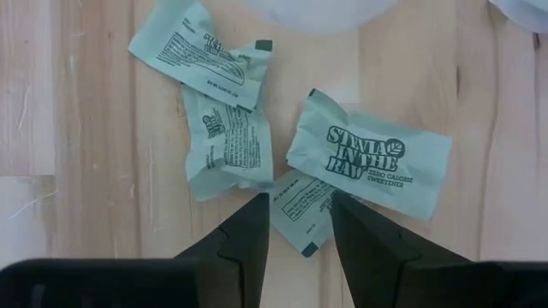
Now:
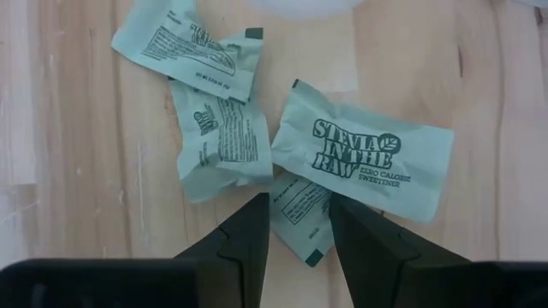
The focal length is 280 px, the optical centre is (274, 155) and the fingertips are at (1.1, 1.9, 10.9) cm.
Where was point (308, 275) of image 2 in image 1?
[303, 266]
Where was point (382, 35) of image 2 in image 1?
[385, 51]
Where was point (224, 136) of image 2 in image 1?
[230, 141]
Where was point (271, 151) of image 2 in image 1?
[275, 158]
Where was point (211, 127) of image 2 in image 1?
[218, 130]
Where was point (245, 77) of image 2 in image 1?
[253, 86]
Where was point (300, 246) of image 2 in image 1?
[298, 240]
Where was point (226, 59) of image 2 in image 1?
[236, 69]
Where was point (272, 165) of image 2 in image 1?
[273, 171]
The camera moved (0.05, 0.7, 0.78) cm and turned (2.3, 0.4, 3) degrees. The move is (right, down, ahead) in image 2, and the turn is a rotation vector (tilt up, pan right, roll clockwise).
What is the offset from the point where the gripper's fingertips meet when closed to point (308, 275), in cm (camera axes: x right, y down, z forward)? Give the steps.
Match in image 1: (303, 266)
Lens distortion: small
Corrected for the turn = (303, 266) rotated by (-2.3, -0.4, -3) degrees = (308, 277)
Parallax in y = 277 - 275 = 2 px, too small to triangulate
Depth by eye ≈ 11.7 cm
Right of the camera = (x - centre x) · depth / focal length = (308 - 274) · 11.7 / 280 = 1.4 cm
Down from the camera = (y - centre y) · depth / focal length = (275 - 155) · 11.7 / 280 = 5.0 cm
From the fingertips = (right, down, depth) - fingertips = (1.4, 5.0, 11.7) - (1.1, 1.9, 10.9) = (0.3, 3.1, 0.8) cm
Between the fingers? no
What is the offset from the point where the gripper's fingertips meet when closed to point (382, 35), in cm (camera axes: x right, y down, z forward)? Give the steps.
Match in image 1: (385, 51)
Lens distortion: small
Corrected for the turn = (385, 51) rotated by (-2.3, -0.4, -3) degrees = (376, 58)
Parallax in y = 58 - 35 = 23 px
Pixels from centre = 58 - 155 = -97 px
Depth = (focal length · move down - pixels from centre · move ahead) / parallax = (280 · 0.7 - (-97) · 0.78) / 23 = (196 - (-75.66)) / 23 = 271.66 / 23 = 11.8 cm
Right of the camera = (x - centre x) · depth / focal length = (382 - 274) · 11.8 / 280 = 4.6 cm
Down from the camera = (y - centre y) · depth / focal length = (35 - 155) · 11.8 / 280 = -5.1 cm
From the fingertips = (right, down, depth) - fingertips = (4.6, -5.1, 11.8) - (1.1, 1.9, 10.9) = (3.5, -7.0, 0.9) cm
Between the fingers? no
